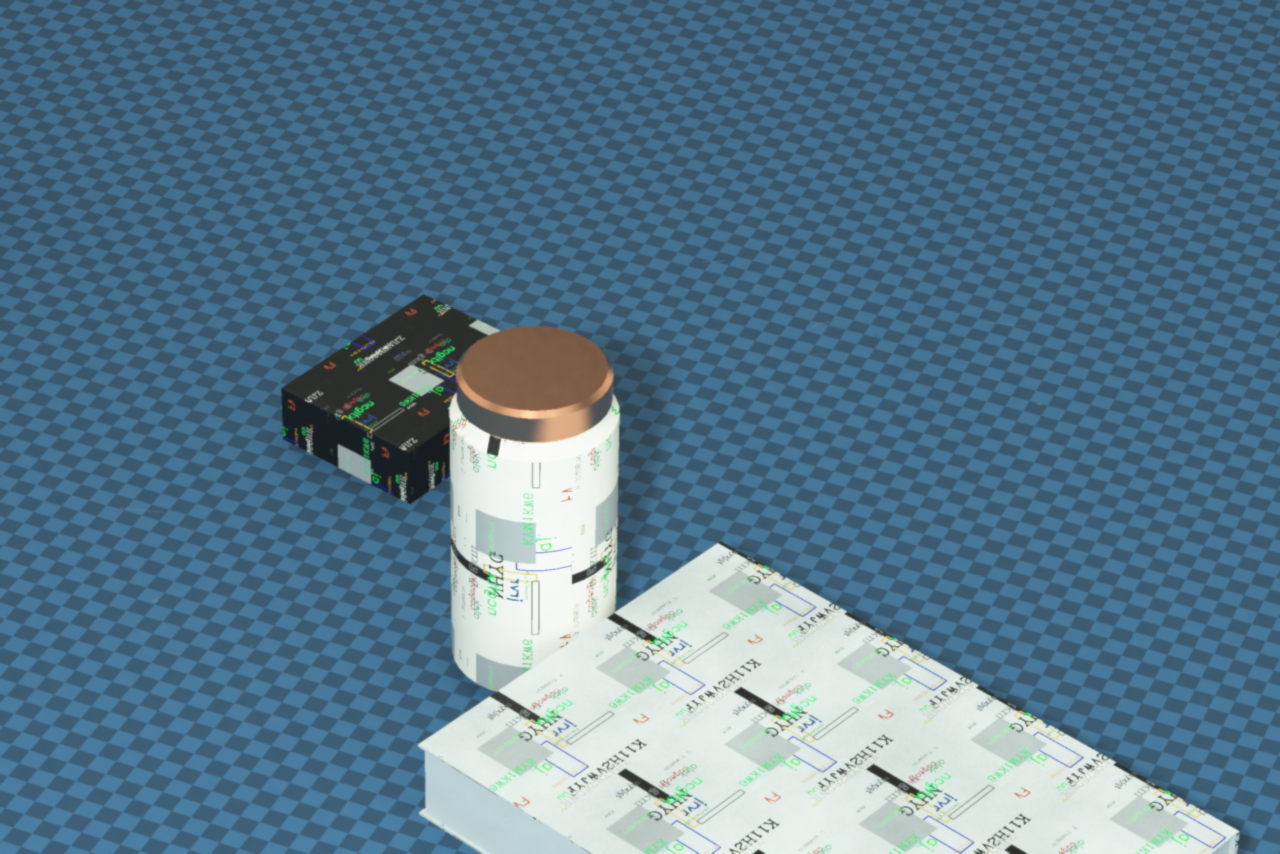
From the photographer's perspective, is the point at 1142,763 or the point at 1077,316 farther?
the point at 1077,316

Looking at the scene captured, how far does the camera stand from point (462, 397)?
160.4 centimetres

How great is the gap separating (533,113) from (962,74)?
0.207 meters

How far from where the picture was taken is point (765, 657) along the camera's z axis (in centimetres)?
164.2

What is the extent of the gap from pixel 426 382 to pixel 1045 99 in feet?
1.292

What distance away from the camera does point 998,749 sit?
5.252ft

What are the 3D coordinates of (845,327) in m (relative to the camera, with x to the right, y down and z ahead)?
(0.089, -0.043, 1.880)

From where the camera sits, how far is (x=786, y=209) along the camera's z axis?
1.955 meters

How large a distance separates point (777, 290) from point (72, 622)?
372 millimetres

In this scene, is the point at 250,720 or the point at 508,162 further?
the point at 508,162

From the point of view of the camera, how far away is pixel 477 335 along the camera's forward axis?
5.977ft

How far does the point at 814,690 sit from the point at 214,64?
1.860 feet

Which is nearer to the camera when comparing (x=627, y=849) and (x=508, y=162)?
(x=627, y=849)

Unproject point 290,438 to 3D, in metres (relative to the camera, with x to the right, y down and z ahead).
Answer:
(-0.146, 0.005, 1.802)

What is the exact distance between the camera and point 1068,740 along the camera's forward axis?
1606 millimetres

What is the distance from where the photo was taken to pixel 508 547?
162.3cm

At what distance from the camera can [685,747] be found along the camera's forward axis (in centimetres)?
159.9
